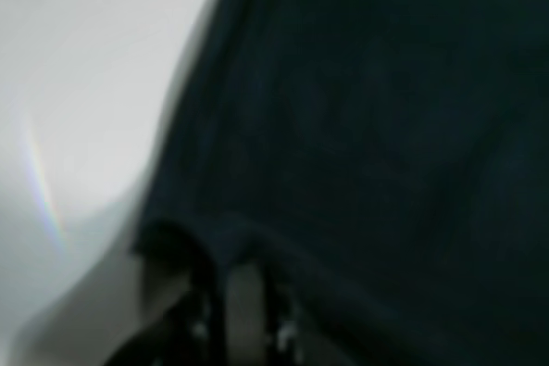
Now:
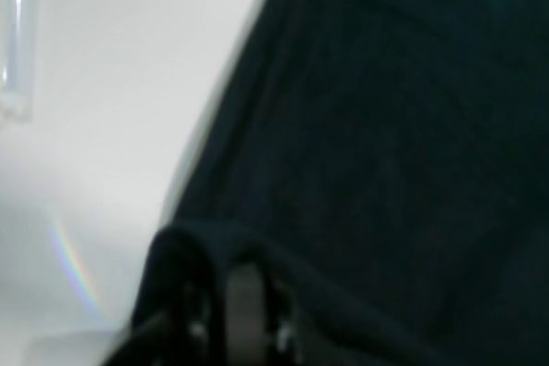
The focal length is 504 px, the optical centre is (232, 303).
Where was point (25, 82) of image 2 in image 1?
out of view
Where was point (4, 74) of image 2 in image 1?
out of view
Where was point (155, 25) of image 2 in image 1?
out of view
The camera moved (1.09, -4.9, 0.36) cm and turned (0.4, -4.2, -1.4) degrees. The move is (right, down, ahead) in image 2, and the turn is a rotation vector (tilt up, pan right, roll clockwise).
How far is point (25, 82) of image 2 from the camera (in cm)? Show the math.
Match in image 1: out of view, so can't triangulate
Depth ≈ 20.5 cm
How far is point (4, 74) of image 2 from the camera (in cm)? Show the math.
Match in image 1: out of view, so can't triangulate
Depth ≈ 20.4 cm
